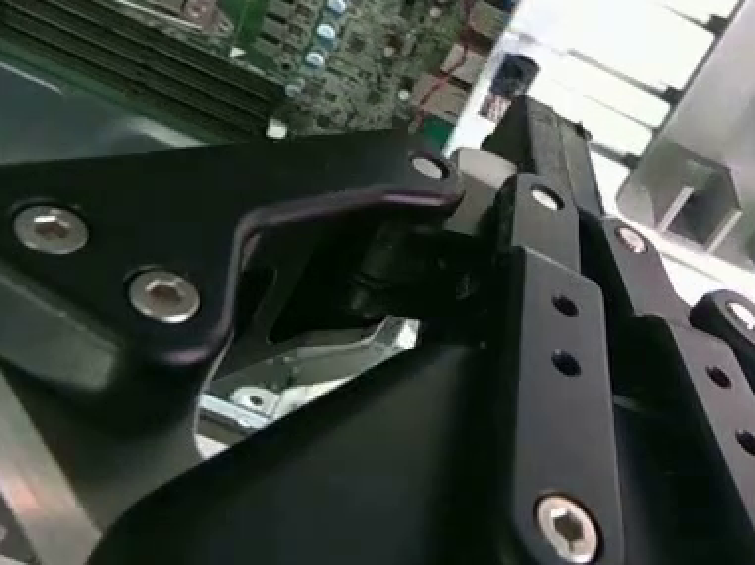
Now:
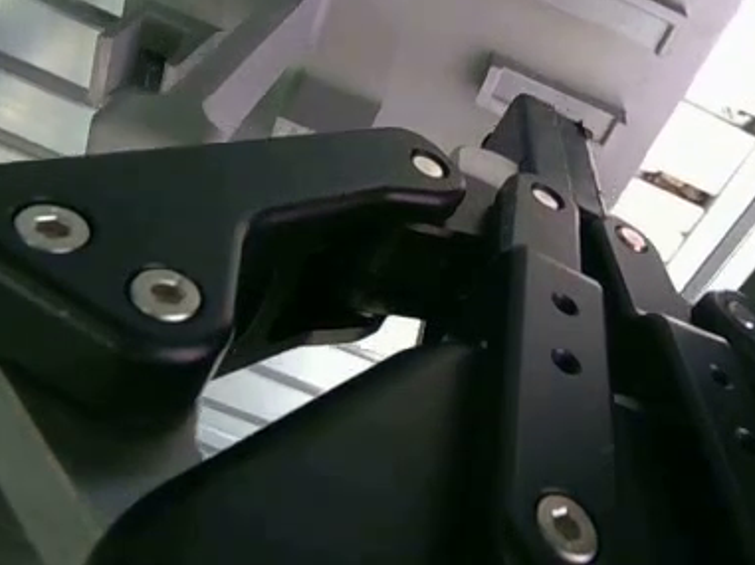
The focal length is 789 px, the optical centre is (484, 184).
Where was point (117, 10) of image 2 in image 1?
[635, 150]
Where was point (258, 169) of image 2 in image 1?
on the gripper
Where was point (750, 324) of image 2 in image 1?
on the gripper
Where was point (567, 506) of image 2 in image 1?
on the gripper
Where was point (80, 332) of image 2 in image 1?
on the gripper
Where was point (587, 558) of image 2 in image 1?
on the gripper
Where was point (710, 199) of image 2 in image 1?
out of view
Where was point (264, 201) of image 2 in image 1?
on the gripper
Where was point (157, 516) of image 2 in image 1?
on the gripper
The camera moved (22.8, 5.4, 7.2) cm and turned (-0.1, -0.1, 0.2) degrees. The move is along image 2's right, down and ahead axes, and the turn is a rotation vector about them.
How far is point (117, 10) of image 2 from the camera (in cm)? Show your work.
In image 1: (635, 150)
Lens distortion: small
Corrected for the turn = (635, 150) rotated by (0.1, 0.1, -0.2) degrees = (636, 148)
Shift in x = 636 - 117 = 519 px
Pixels from centre = 636 - 484 = 152 px
Depth = (focal length * move right - pixels from centre * move ahead) / shift = (789 * 22.8 - 152 * 7.2) / 519 = (17989.2 - 1094.4) / 519 = 16894.8 / 519 = 32.6 cm
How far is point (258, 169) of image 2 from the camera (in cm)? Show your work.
In image 1: it moves with the camera, so can't triangulate
Estimated depth ~ 9.6 cm
